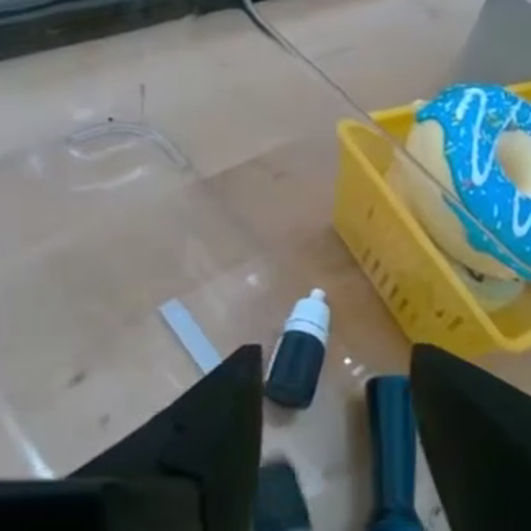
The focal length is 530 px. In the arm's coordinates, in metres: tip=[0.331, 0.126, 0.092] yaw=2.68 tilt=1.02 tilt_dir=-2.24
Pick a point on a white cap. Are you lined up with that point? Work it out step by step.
White cap: pixel (308, 318)
Where the gripper would land if it went straight down: (228, 485)
Error right in the image ≈ 0.024 m
Error up in the image ≈ 0.060 m
Image right, in the arm's axes = (cos(yaw), sin(yaw)) = (cos(2.68), sin(2.68)) = (-0.895, 0.445)
Image up, in the arm's axes = (-sin(yaw), cos(yaw)) = (-0.445, -0.895)
Move = error right · image right + error up · image up = 0.024 · (-0.895, 0.445) + 0.060 · (-0.445, -0.895) = (-0.048, -0.043) m
New position = tip + move = (0.331, 0.126) + (-0.048, -0.043) = (0.283, 0.083) m
Length of the move = √((-0.048)² + (-0.043)²) = 0.064 m
Lined up (within 0.02 m)? 0.064 ≥ 0.02, so no
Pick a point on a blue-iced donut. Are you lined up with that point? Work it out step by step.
Blue-iced donut: pixel (528, 212)
Where the gripper would land if it went straight down: (228, 485)
Error right in the image ≈ 0.092 m
Error up in the image ≈ 0.086 m
Image right, in the arm's axes = (cos(yaw), sin(yaw)) = (cos(2.68), sin(2.68)) = (-0.895, 0.445)
Image up, in the arm's axes = (-sin(yaw), cos(yaw)) = (-0.445, -0.895)
Move = error right · image right + error up · image up = 0.092 · (-0.895, 0.445) + 0.086 · (-0.445, -0.895) = (-0.121, -0.036) m
New position = tip + move = (0.331, 0.126) + (-0.121, -0.036) = (0.210, 0.090) m
Length of the move = √((-0.121)² + (-0.036)²) = 0.126 m
Lined up (within 0.02 m)? 0.126 ≥ 0.02, so no
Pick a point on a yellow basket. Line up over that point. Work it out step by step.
Yellow basket: pixel (443, 320)
Where the gripper would land if it went straight down: (228, 485)
Error right in the image ≈ 0.070 m
Error up in the image ≈ 0.055 m
Image right, in the arm's axes = (cos(yaw), sin(yaw)) = (cos(2.68), sin(2.68)) = (-0.895, 0.445)
Image up, in the arm's axes = (-sin(yaw), cos(yaw)) = (-0.445, -0.895)
Move = error right · image right + error up · image up = 0.070 · (-0.895, 0.445) + 0.055 · (-0.445, -0.895) = (-0.087, -0.018) m
New position = tip + move = (0.331, 0.126) + (-0.087, -0.018) = (0.244, 0.108) m
Length of the move = √((-0.087)² + (-0.018)²) = 0.089 m
Lined up before moving (within 0.02 m)? 0.089 ≥ 0.02, so no
